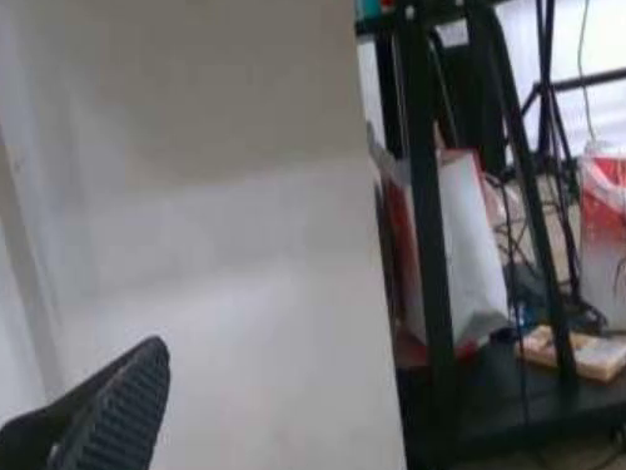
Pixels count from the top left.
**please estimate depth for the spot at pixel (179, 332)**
approximately 84.2 cm

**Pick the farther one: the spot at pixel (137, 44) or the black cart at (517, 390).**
the black cart at (517, 390)

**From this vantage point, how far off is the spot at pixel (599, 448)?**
approximately 95.4 cm

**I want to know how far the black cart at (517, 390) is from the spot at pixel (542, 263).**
approximately 17.6 cm

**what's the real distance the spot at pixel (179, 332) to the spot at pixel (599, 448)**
approximately 67.9 cm

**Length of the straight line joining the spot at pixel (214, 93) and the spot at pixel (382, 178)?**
approximately 40.6 cm

